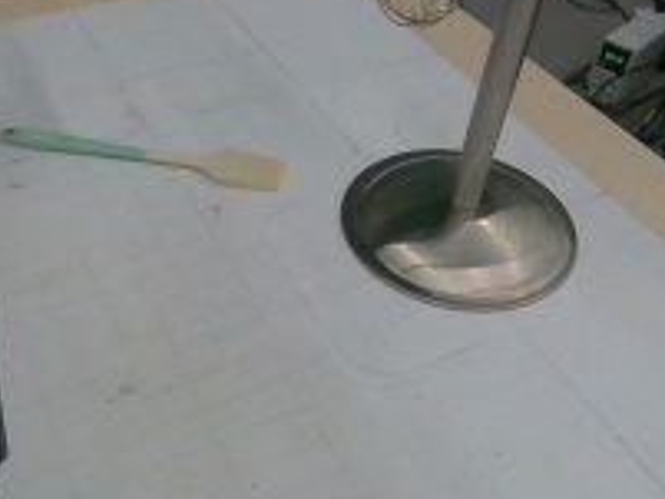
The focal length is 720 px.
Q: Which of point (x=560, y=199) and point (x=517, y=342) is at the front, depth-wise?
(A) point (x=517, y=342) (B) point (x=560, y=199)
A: A
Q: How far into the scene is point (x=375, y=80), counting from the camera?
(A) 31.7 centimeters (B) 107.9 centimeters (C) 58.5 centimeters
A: C
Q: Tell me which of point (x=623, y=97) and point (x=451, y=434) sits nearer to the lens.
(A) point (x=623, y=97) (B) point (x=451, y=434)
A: B
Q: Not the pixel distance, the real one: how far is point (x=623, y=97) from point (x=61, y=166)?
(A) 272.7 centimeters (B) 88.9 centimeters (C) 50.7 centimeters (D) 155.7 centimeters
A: D
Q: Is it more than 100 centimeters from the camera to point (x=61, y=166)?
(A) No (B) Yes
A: A
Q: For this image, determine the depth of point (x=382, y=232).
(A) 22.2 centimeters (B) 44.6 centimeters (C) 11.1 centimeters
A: B
